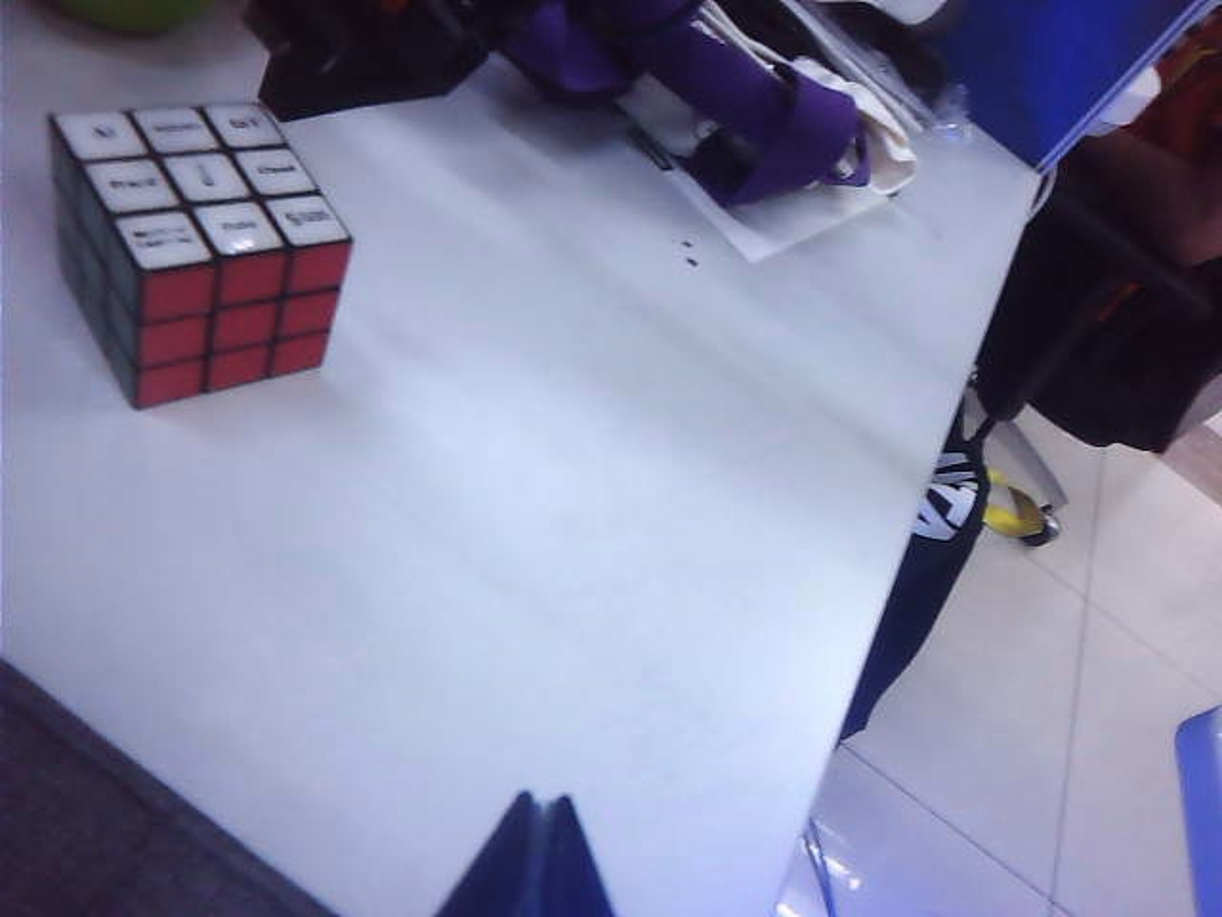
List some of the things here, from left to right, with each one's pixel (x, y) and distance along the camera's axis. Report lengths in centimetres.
rubik's cube: [197, 249], 21.5 cm
white paper: [766, 228], 44.1 cm
purple strap: [774, 136], 39.3 cm

